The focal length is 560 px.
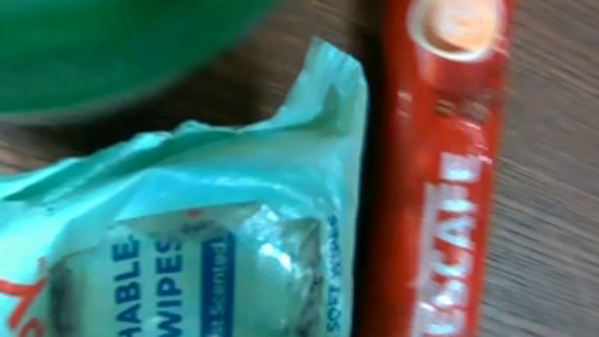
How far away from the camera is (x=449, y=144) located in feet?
0.380

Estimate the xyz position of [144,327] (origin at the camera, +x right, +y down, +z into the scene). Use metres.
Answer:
(-0.022, 0.023, 0.077)

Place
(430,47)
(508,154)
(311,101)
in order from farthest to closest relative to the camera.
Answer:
(508,154), (430,47), (311,101)

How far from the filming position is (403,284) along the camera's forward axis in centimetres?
11.5

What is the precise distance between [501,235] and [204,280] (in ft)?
0.277

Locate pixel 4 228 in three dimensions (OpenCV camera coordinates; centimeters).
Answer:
(-3.6, 0.7, 6.5)

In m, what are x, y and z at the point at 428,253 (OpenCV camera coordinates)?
(0.025, 0.017, 0.116)

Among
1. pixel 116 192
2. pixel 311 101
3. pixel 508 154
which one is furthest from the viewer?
pixel 508 154

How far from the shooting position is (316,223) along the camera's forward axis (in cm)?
8.3

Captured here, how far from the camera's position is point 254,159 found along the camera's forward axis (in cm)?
7.9

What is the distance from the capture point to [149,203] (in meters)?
0.072

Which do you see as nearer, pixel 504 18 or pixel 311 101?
pixel 311 101

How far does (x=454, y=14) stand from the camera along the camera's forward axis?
11.6cm

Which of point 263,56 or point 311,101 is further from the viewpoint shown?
point 263,56

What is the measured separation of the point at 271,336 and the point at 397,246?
0.040m

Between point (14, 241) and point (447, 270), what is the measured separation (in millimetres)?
84

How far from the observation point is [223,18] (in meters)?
0.112

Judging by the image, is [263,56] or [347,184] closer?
[347,184]

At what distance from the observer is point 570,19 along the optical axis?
14.0 centimetres

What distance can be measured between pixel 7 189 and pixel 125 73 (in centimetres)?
4.1

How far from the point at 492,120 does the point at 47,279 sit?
3.58 inches

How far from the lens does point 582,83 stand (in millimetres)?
142

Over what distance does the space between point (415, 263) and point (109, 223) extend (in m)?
0.066
